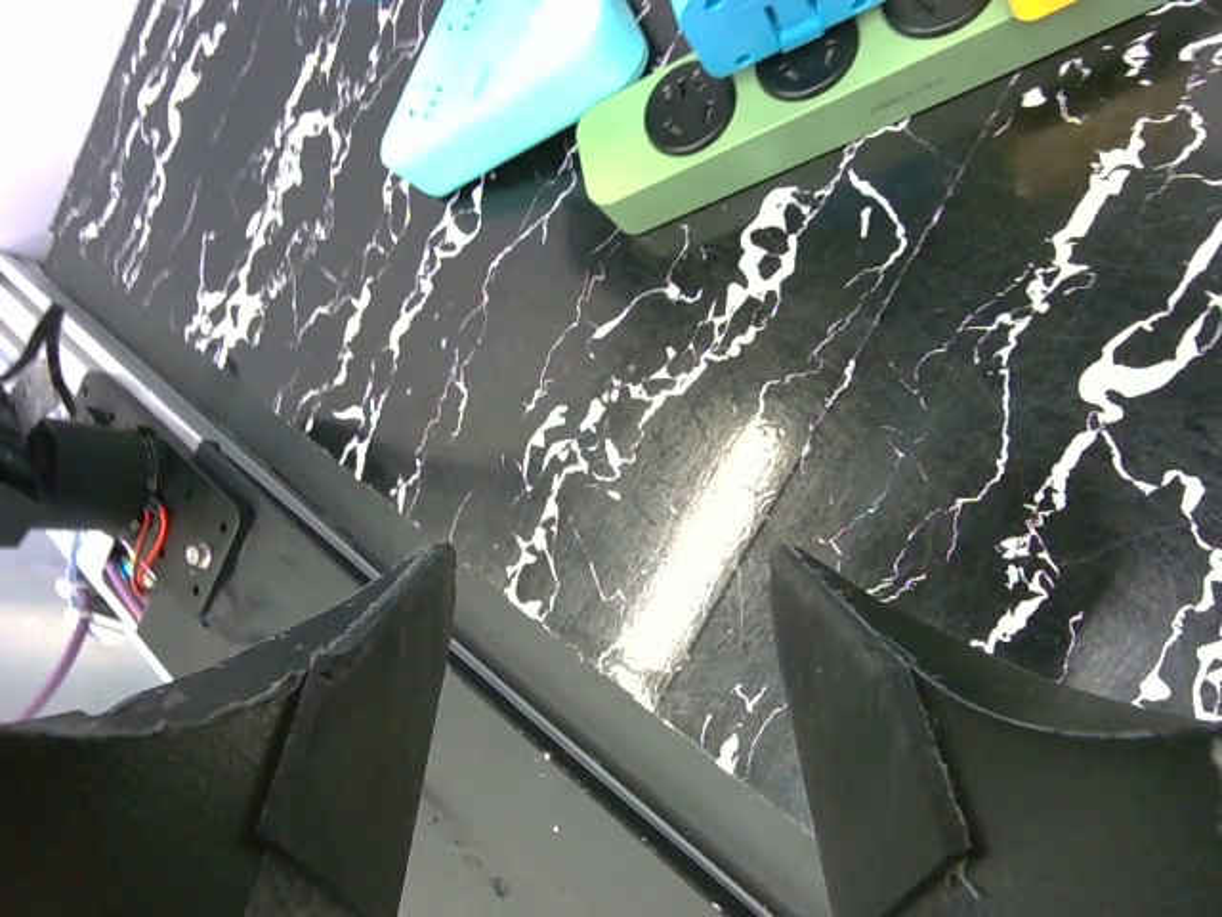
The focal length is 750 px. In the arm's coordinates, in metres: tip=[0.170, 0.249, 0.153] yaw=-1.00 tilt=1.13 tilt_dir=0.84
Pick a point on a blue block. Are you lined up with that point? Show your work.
Blue block: at (506, 75)
Spot straight below the gripper: (802, 582)
Offset right in the image: about -0.095 m
Offset up in the image: about 0.204 m
Image right, in the arm's axes = (cos(yaw), sin(yaw)) = (cos(-1.00), sin(-1.00)) = (0.540, -0.841)
Image up, in the arm's axes = (-sin(yaw), cos(yaw)) = (0.841, 0.540)
Move = offset right * image right + offset up * image up = -0.095 * (0.540, -0.841) + 0.204 * (0.841, 0.540) = (0.120, 0.190) m
Target = tip + move = (0.170, 0.249) + (0.120, 0.190) = (0.290, 0.439) m
Length of the move = sqrt(0.120^2 + 0.190^2) = 0.225 m
Lined up (within 0.02 m)? 0.225 >= 0.02, so no
